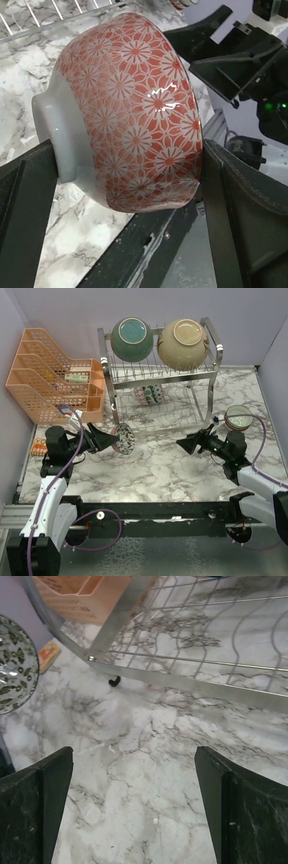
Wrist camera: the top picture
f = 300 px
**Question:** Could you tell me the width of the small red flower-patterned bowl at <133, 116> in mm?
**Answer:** approximately 66 mm

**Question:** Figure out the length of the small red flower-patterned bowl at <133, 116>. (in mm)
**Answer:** approximately 94 mm

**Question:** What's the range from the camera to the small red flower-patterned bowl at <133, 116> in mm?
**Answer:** approximately 123 mm

